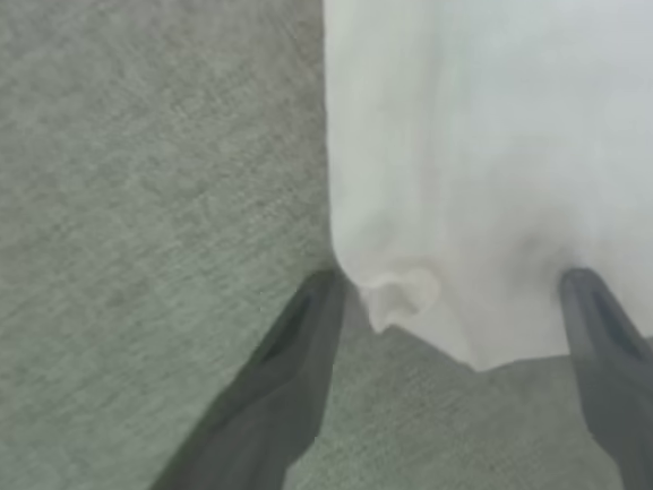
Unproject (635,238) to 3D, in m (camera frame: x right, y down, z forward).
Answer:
(0.058, -0.001, 0.097)

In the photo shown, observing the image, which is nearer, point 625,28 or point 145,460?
point 625,28

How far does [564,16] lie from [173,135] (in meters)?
0.072

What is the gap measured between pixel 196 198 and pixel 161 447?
0.051 metres

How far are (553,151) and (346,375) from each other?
59 mm

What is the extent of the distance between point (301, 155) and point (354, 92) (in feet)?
0.049

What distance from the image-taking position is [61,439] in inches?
4.89

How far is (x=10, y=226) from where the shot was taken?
11.7cm

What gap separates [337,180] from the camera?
10.2 cm

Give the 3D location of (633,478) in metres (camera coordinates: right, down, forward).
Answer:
(0.040, 0.032, 0.067)

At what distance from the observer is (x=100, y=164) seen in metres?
0.111

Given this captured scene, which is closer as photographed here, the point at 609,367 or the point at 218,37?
the point at 609,367

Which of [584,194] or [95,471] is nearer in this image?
[584,194]

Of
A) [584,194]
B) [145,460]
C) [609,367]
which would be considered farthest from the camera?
[145,460]

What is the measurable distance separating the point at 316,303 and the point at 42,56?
6.4 cm

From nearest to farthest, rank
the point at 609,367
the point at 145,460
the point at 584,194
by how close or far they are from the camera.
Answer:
the point at 609,367 → the point at 584,194 → the point at 145,460

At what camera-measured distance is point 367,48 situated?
0.314 ft

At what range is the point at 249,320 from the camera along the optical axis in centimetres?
11.2

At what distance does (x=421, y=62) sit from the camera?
95 millimetres

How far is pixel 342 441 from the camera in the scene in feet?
0.378

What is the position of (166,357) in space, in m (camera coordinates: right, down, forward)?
(-0.029, 0.021, 0.116)

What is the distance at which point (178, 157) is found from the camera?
108 mm

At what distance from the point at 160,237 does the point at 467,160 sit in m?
0.058
